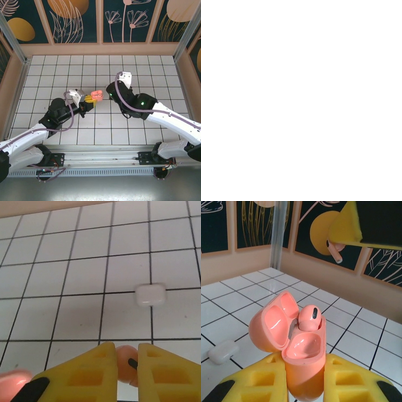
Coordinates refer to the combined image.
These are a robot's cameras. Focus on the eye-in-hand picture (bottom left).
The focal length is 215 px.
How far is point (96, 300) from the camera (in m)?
0.45
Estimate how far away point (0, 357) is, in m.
0.43
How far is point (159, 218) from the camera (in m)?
0.55
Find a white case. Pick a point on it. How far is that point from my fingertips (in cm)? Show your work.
Where the fingertips would meet: at (127, 355), depth ≈ 9.3 cm
White case: at (150, 294), depth ≈ 41.8 cm
Ahead = object depth − fingertip depth = 41.8 − 9.3 = 32.5 cm
Right of the fingertips ≈ 5.2 cm
Down from the fingertips ≈ 0.1 cm
Distance = √(ahead² + right² + down²) = √(32.5² + 5.2² + 0.1²) = 32.9 cm
